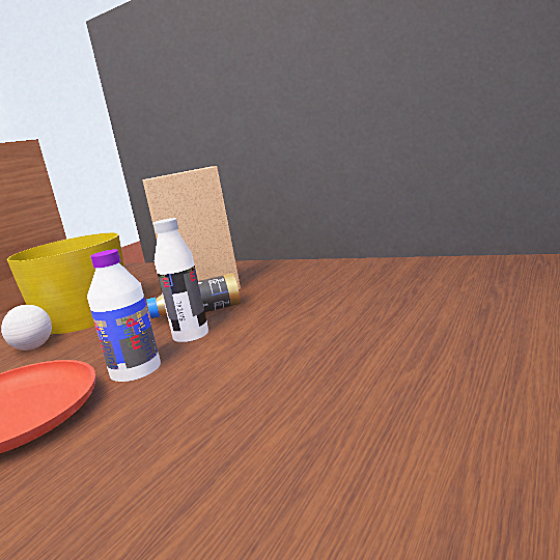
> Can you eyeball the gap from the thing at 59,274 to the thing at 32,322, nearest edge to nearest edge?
1.3cm
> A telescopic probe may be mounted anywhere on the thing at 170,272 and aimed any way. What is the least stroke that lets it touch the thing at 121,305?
4.6cm
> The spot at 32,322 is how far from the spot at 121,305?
23.1cm
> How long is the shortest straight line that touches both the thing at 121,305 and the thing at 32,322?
16.7cm
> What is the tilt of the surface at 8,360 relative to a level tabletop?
0 deg
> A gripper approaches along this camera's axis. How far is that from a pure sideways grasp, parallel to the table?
16 deg
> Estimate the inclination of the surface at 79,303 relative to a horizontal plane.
84 deg
